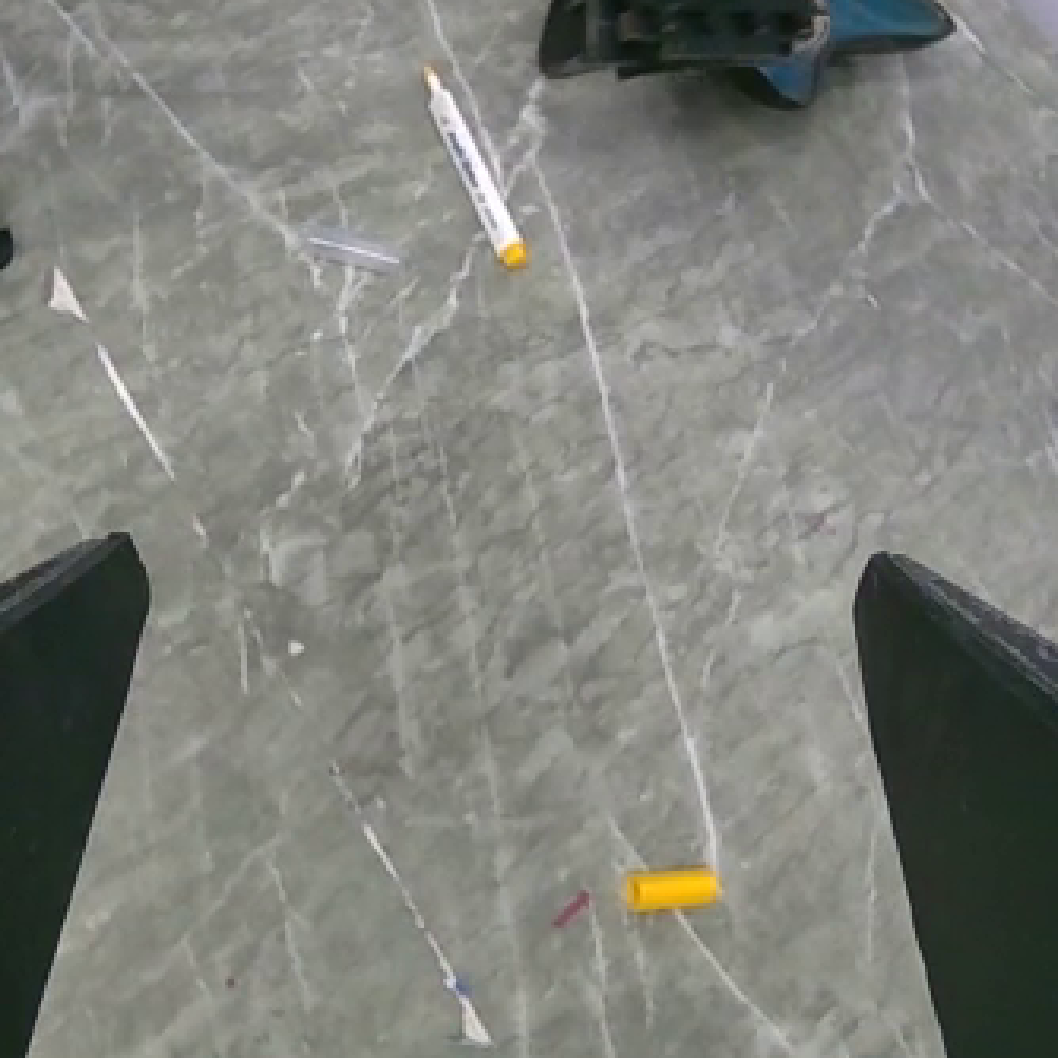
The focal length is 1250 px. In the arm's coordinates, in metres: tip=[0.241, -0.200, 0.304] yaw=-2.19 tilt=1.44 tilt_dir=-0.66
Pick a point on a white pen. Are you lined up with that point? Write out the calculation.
White pen: at (476, 175)
Where the gripper would land if lowered straight down: (229, 950)
Gap right in the image ≈ 0.060 m
Gap up in the image ≈ 0.328 m
Image right, in the arm's axes = (cos(yaw), sin(yaw)) = (cos(-2.19), sin(-2.19)) = (-0.580, -0.814)
Image up, in the arm's axes = (-sin(yaw), cos(yaw)) = (0.814, -0.580)
Move = gap right × image right + gap up × image up = 0.060 × (-0.580, -0.814) + 0.328 × (0.814, -0.580) = (0.232, -0.239) m
Target = tip + move = (0.241, -0.200) + (0.232, -0.239) = (0.473, -0.439) m
Length of the move = √(0.232² + (-0.239)²) = 0.333 m
Lined up (within 0.02 m)? 0.333 ≥ 0.02, so no
